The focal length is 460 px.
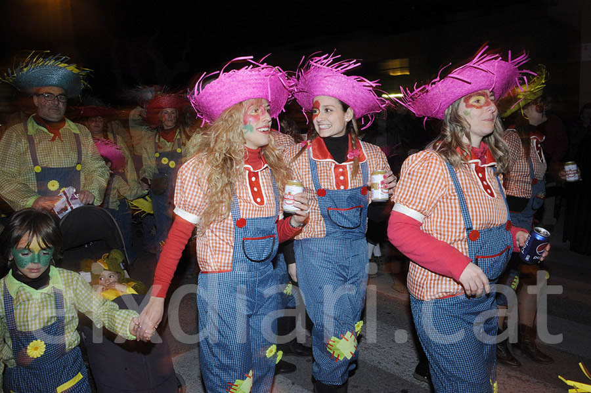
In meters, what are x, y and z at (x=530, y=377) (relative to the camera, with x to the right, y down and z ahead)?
(2.02, 1.56, 3.93)

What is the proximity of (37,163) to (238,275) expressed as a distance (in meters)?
2.53

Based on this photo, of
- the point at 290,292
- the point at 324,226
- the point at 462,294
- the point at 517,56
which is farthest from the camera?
the point at 290,292

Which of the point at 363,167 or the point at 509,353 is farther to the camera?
the point at 509,353

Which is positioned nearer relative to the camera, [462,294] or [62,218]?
[462,294]

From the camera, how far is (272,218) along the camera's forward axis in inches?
107

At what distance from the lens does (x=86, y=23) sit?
61.7ft

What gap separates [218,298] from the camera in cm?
254

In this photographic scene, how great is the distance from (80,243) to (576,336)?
4.77 metres

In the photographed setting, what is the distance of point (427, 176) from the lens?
233 cm

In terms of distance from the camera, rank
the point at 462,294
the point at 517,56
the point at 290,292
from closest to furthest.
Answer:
the point at 462,294 → the point at 517,56 → the point at 290,292

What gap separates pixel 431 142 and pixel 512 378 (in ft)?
8.12

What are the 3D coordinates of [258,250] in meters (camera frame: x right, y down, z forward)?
(-0.21, 0.31, 2.61)

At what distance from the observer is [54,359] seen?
2.75 meters

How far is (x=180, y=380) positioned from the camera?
353 cm

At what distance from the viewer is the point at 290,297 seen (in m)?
4.18

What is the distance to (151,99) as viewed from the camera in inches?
267

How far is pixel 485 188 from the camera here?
2420mm

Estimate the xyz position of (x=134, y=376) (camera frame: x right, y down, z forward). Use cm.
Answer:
(-104, 117, 296)

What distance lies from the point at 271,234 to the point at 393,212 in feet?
2.42

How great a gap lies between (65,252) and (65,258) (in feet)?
0.14

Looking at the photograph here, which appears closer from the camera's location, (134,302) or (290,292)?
(134,302)

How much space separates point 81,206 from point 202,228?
131 centimetres
